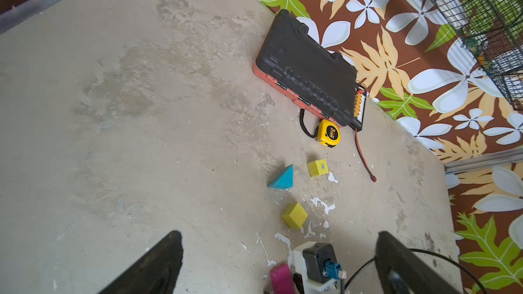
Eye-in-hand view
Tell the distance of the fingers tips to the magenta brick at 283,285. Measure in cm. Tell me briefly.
I'd put it at 27.9 centimeters.
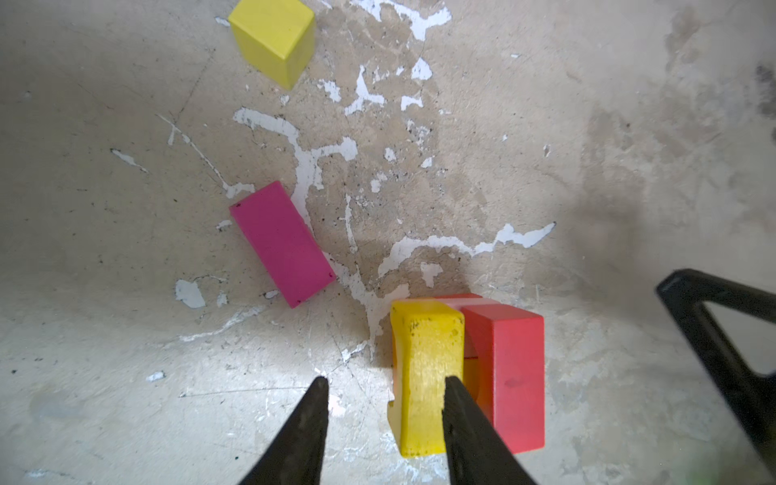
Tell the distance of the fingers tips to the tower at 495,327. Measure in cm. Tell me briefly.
I'd put it at 6.3 centimeters.
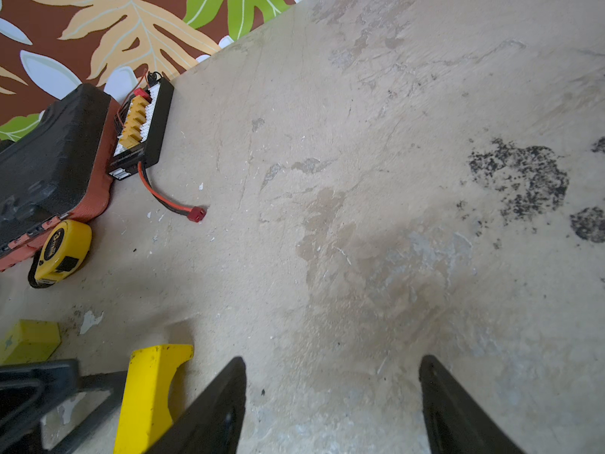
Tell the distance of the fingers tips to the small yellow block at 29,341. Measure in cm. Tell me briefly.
I'd put it at 31.3 centimeters.
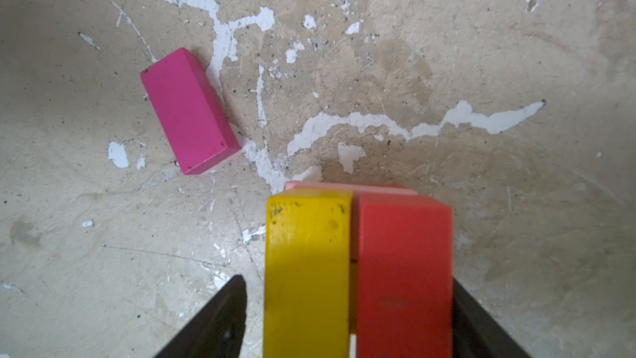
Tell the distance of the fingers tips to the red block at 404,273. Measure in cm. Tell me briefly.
I'd put it at 3.0 centimeters.
